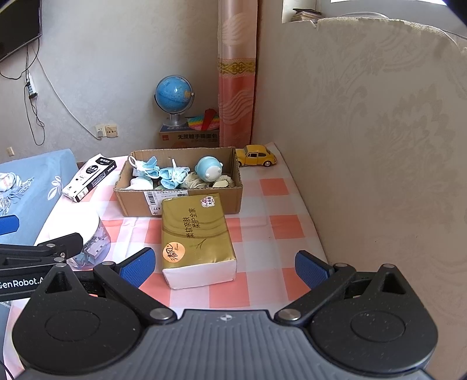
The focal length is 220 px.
<question>Suppose a lens blur is added that grows stronger with distance from the camera. Which of the yellow toy car or the gold tissue pack would be less blurred?</question>
<answer>the gold tissue pack</answer>
<question>Imagine arms parked at each side of the frame. Which arm, left or right, would need to stretch less to reach the black-and-white pen box @ <90, 180>?</question>
<answer>left</answer>
<question>Would a stick that only spans the distance from the camera to the yellow toy car be long enough to touch the gold tissue pack from the camera?</question>
<answer>yes</answer>
